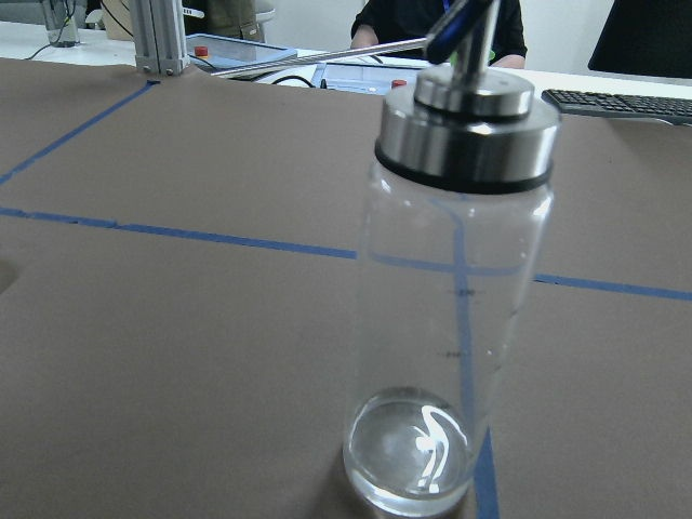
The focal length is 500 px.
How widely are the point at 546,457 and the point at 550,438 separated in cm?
1.3

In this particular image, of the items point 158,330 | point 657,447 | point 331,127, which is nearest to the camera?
point 657,447

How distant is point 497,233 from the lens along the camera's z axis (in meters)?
0.14

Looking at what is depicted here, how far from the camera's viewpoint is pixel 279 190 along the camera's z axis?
448mm

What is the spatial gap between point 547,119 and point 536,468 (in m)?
0.17

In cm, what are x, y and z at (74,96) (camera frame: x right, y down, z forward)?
(-33.6, -19.8, 61.3)

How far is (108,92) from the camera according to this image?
635 mm

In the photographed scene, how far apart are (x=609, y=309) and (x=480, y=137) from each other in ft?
0.87

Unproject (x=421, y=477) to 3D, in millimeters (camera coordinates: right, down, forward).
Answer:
(29, 86, 197)

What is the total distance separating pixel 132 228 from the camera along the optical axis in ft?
1.25

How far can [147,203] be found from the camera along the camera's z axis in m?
0.41

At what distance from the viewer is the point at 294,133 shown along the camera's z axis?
56.4cm

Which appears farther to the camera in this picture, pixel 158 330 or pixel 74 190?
pixel 74 190

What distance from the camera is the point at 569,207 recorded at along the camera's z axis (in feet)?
1.50

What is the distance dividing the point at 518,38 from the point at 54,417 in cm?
172.6

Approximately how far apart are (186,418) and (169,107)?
461 mm

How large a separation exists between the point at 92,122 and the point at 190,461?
45.3cm

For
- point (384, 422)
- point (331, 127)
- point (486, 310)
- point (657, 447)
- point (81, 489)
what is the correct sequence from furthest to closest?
1. point (331, 127)
2. point (657, 447)
3. point (81, 489)
4. point (384, 422)
5. point (486, 310)

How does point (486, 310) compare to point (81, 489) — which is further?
point (81, 489)

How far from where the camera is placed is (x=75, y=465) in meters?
0.22

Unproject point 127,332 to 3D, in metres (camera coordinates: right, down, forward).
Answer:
(-0.128, 0.043, 0.291)

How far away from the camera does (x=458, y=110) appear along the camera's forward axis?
12.9 centimetres

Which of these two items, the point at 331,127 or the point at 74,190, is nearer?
the point at 74,190
